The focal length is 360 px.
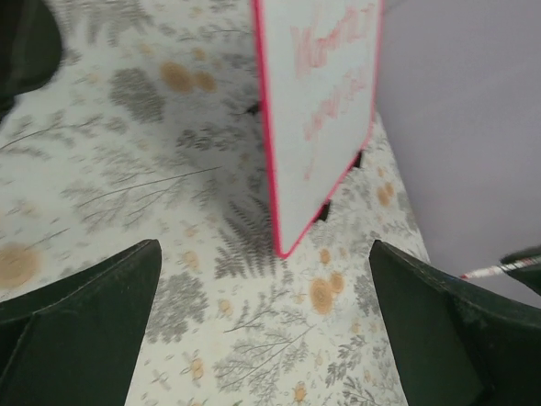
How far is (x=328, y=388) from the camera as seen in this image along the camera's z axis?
0.419 metres

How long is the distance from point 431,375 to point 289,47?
0.270m

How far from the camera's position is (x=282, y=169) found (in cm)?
34.1

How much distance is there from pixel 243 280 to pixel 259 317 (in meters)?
0.042

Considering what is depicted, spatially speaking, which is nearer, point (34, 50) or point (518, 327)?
point (518, 327)

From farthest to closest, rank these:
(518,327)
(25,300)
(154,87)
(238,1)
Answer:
(238,1)
(154,87)
(25,300)
(518,327)

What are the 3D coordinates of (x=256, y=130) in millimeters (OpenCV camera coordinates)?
(-18, -94, 469)

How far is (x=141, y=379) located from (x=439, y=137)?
2.292ft

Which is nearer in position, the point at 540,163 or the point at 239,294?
the point at 239,294

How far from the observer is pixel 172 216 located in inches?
13.53

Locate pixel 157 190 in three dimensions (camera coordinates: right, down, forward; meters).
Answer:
(-0.107, -0.012, 0.341)

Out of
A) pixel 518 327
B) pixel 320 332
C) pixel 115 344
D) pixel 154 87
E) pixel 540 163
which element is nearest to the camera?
pixel 518 327

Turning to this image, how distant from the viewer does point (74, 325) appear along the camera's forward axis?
0.085 metres

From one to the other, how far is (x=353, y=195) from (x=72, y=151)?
0.423 meters

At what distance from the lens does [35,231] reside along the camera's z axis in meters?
0.259

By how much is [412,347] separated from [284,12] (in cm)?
25.9

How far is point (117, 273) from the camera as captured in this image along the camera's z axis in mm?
108

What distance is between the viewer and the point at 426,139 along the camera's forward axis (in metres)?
0.756

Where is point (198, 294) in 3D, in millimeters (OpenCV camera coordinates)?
(-67, 86, 338)

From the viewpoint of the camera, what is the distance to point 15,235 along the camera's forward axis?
9.84 inches

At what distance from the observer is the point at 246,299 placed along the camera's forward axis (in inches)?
14.79

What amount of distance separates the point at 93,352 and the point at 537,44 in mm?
799

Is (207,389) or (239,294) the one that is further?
(239,294)
